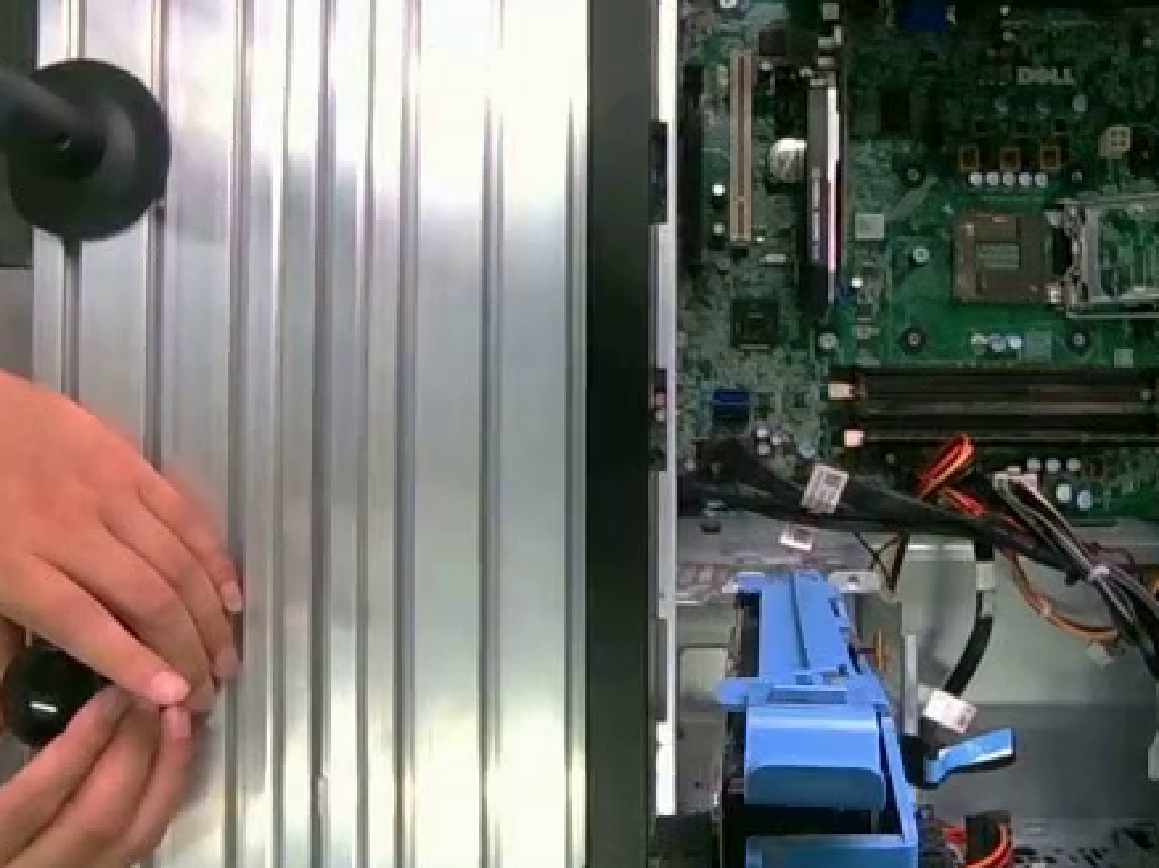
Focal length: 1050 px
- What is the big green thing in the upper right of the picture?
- A computer motherboard
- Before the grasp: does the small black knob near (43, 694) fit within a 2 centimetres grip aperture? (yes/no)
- No
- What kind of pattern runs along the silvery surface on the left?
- It has straight vertical grooves running from top to bottom.
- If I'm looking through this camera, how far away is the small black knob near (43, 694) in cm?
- 43.2 centimetres
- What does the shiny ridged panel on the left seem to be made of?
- Metal, probably aluminum
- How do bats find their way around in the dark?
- Many bats use echolocation, making sounds and listening for the echoes.
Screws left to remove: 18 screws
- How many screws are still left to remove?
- 18 screws
